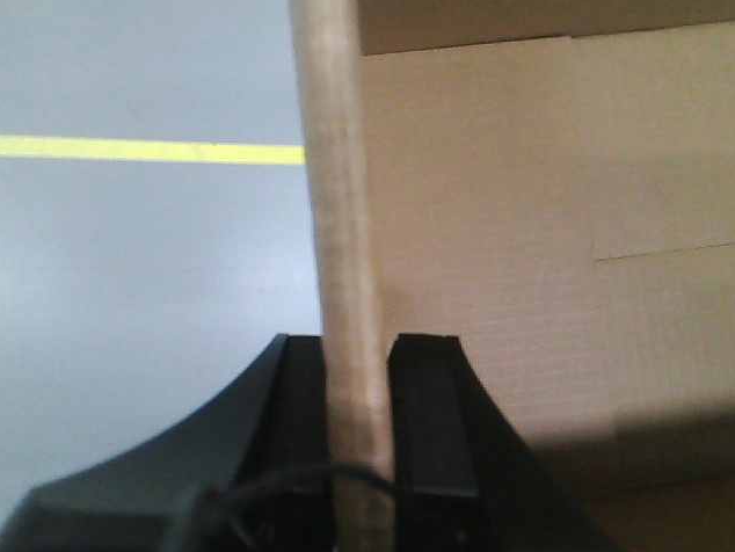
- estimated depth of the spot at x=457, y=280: 30 cm.
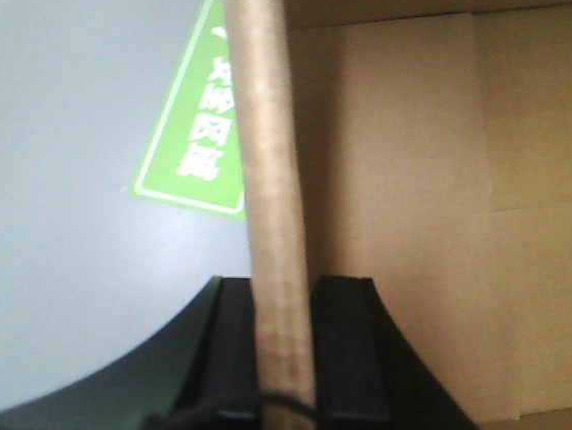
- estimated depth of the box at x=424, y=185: 31 cm.
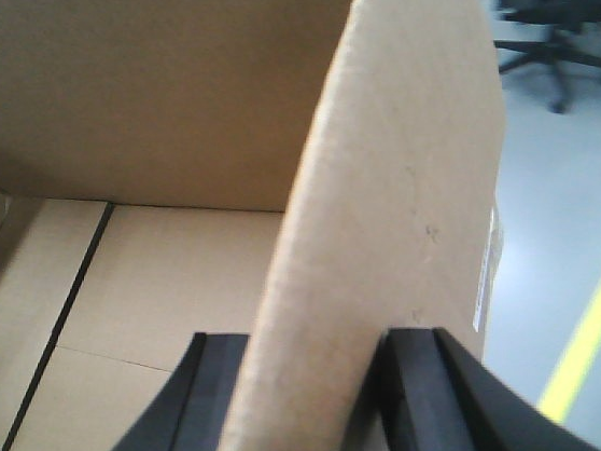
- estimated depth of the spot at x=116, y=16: 21 cm.
